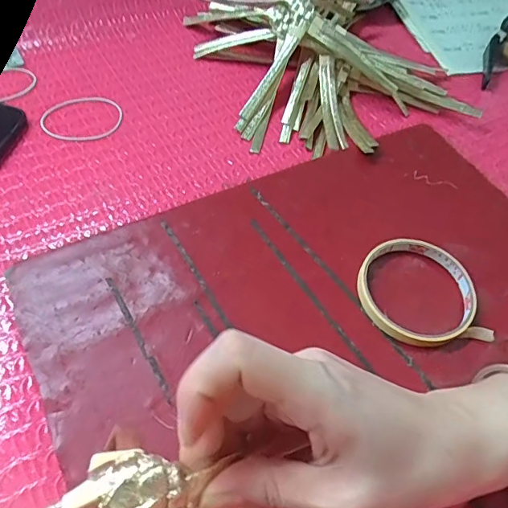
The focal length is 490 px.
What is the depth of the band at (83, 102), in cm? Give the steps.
Endpoints: (39, 124), (123, 115)
Actual span ≈ 8.0 cm
Span in the image = √((123 - 39)² + (124 - 115)²) = 84 px
Depth = focal length × actual span / span in the image = 490 × 8.0 / 84 = 46.7 cm
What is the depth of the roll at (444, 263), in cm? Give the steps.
Endpoints: (356, 292), (476, 292)
Actual span ≈ 8.5 cm
Span in the image = 476 - 356 = 120 px
Depth = focal length × actual span / span in the image = 490 × 8.5 / 120 = 34.7 cm
